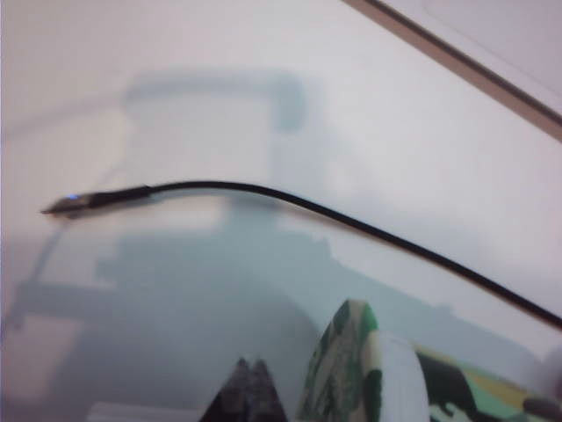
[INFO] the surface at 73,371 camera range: 6.8 in
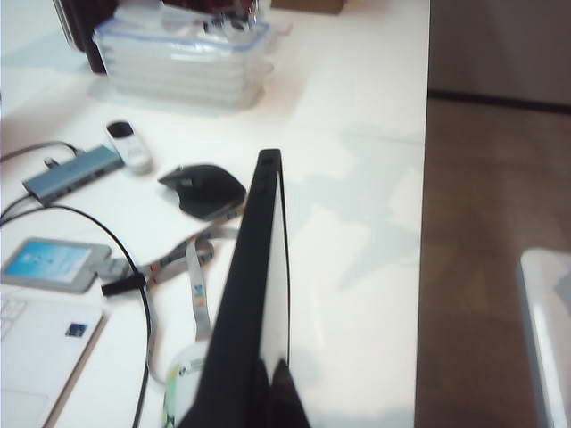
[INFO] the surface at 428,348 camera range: 47.0 in
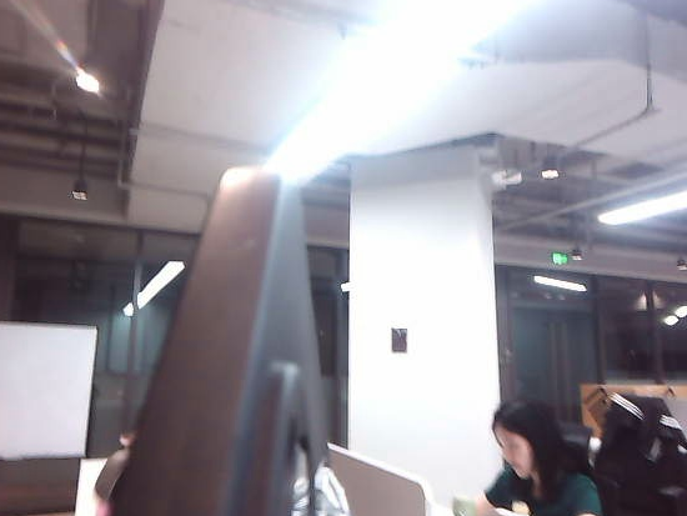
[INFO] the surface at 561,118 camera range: 152.7 in
